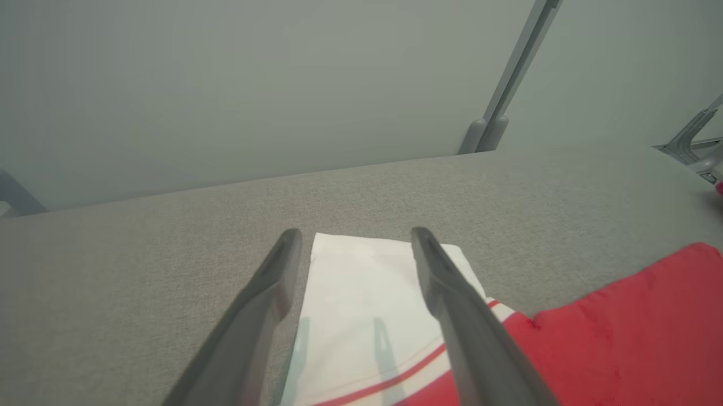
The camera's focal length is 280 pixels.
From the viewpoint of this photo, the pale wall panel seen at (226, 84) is 39.0 cm away.
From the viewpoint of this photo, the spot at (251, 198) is 24.5 cm away.
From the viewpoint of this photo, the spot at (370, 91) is 47.3 cm away.
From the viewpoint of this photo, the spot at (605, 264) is 23.0 cm away.
